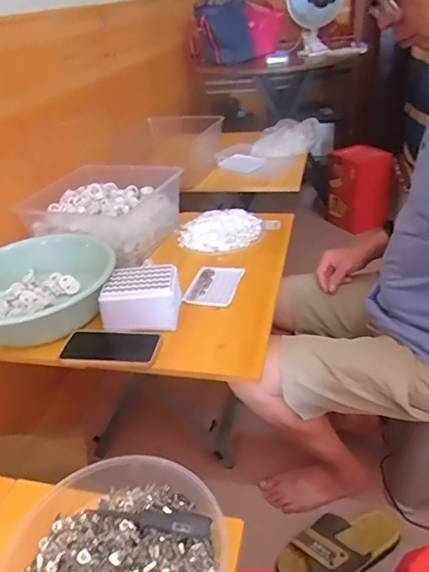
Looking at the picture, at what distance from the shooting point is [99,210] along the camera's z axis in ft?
3.456

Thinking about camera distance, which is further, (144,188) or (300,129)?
(300,129)

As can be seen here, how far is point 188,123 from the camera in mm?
1468

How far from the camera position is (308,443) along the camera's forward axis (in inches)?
36.29

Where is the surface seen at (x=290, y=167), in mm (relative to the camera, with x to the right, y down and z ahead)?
(221, -347, 1344)

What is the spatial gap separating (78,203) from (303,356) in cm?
61.8

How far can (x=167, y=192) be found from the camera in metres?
1.078

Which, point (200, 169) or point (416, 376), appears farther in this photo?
point (200, 169)

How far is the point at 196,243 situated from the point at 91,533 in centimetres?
67.1

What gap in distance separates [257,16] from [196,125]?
1.984 ft

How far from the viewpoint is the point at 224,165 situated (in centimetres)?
144.2

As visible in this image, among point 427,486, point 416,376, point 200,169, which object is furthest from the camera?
point 200,169

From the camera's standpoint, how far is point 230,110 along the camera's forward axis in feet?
8.712

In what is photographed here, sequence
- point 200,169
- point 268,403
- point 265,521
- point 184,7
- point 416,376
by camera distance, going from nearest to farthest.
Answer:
point 416,376 < point 268,403 < point 265,521 < point 200,169 < point 184,7

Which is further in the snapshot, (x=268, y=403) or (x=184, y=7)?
(x=184, y=7)

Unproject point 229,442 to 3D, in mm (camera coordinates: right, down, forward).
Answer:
(40, 412, 1211)

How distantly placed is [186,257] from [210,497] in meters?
0.635

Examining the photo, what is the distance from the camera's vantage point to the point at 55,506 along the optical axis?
549mm

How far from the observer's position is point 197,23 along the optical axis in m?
1.745

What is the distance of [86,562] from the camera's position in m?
0.470

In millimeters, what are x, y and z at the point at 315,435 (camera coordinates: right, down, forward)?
(198, 293, 903)

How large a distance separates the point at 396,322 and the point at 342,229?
1.300 m

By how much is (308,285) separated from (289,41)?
50.11 inches
